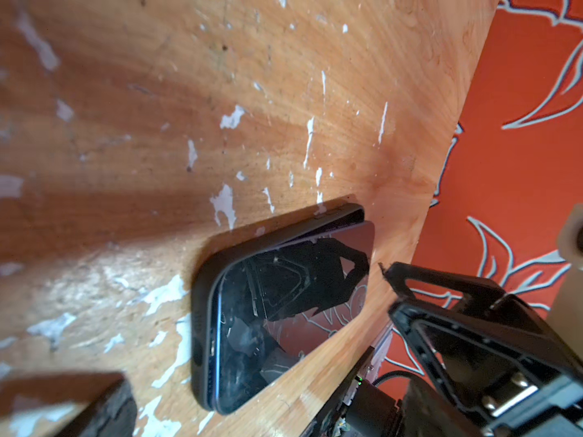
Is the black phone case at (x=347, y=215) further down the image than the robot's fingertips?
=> No.
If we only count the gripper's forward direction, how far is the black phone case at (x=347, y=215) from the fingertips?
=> About 11 centimeters, forward only.
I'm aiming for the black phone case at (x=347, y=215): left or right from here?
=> Pretty sure it's right.
